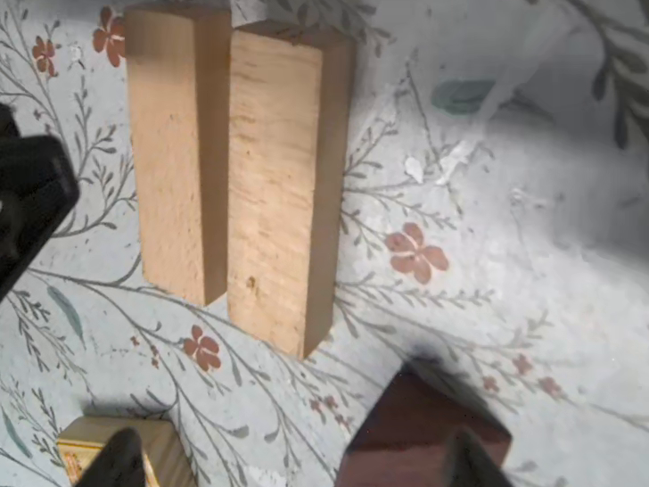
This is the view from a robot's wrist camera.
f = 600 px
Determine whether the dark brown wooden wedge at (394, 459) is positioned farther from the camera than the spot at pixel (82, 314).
Nope
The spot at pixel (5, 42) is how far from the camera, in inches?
8 in
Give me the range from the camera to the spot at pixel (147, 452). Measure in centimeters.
22 cm
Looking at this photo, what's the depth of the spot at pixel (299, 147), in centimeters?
13 cm
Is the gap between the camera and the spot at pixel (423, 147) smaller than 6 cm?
Nope
